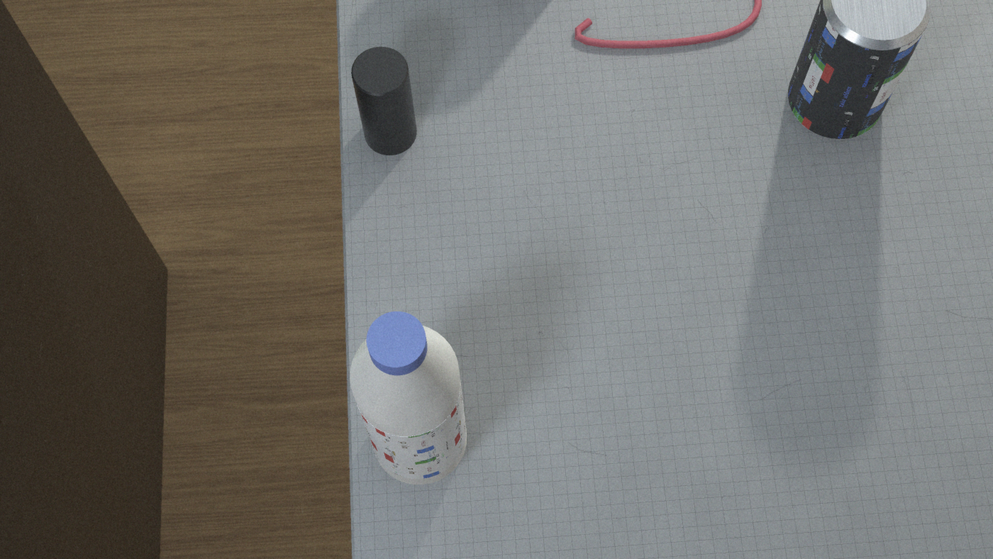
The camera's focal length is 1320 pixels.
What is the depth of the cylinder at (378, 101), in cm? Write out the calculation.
Physical span ≈ 3.5 cm
Opposite edges: (358, 105), (412, 96)
Apparent span = √((412 − 358)² + (105 − 96)²) = 55 px
Distance = focal length × physical span / apparent span = 1320 × 3.5 / 55 = 84.0 cm
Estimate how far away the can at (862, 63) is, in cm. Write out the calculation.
Physical span ≈ 6.4 cm
Opposite edges: (804, 42), (899, 77)
Apparent span = √((899 − 804)² + (77 − 42)²) = 101 px
Distance = focal length × physical span / apparent span = 1320 × 6.4 / 101 = 83.6 cm
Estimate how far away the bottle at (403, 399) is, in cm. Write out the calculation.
Physical span ≈ 5.6 cm
Opposite edges: (360, 414), (460, 381)
Apparent span = √((460 − 360)² + (414 − 381)²) = 105 px
Distance = focal length × physical span / apparent span = 1320 × 5.6 / 105 = 70.4 cm
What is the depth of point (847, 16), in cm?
80.8
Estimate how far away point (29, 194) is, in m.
1.310
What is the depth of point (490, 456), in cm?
83.0
